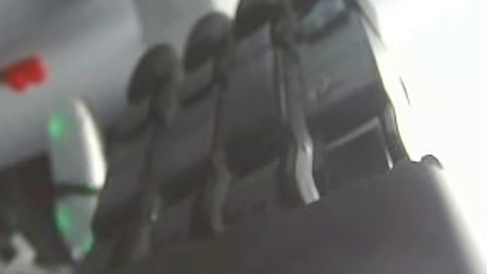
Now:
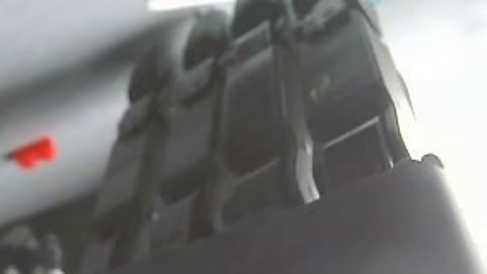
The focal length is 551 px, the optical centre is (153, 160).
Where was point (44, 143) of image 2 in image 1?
[33, 63]
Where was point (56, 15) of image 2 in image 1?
out of view
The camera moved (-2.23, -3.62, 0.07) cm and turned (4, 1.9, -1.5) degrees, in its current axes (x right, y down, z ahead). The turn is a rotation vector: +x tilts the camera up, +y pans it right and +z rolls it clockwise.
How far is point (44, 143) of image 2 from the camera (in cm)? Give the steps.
Same point in image 1: (33, 63)
Lens distortion: small
With the camera's turn undone = (33, 63) rotated by (-4, -1.9, 1.5) degrees = (17, 98)
Shift in y = 98 - 143 = -45 px
Pixels from centre = 98 - 160 = -62 px
Depth = (focal length * move down - pixels from centre * move ahead) / shift = (551 * (-3.62) - (-62) * 0.07) / (-45) = (-1994.62 - (-4.34)) / (-45) = -1990.28 / (-45) = 44.2 cm
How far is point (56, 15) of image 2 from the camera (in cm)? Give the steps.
Same point in image 1: out of view, so can't triangulate
Estimated depth ≈ 24.5 cm
